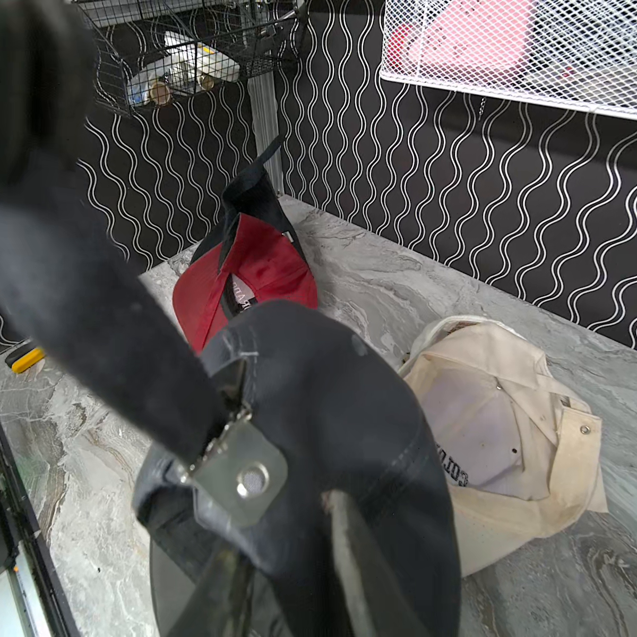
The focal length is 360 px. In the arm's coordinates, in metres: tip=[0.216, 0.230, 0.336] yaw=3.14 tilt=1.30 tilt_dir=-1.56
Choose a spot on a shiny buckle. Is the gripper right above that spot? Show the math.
Shiny buckle: at (245, 485)
Going straight down, the gripper lands: below the image
Offset right in the image ≈ -0.010 m
Offset up in the image ≈ -0.004 m
Image right, in the arm's axes = (cos(yaw), sin(yaw)) = (cos(3.14), sin(3.14)) = (-1.000, 0.002)
Image up, in the arm's axes = (-sin(yaw), cos(yaw)) = (-0.002, -1.000)
Move = offset right × image right + offset up × image up = -0.010 × (-1.000, 0.002) + (-0.004) × (-0.002, -1.000) = (0.010, 0.004) m
New position = tip + move = (0.216, 0.230) + (0.010, 0.004) = (0.226, 0.234) m
Length of the move = √(0.010² + 0.004²) = 0.011 m
Lined up (within 0.02 m)? 0.011 < 0.02, so yes
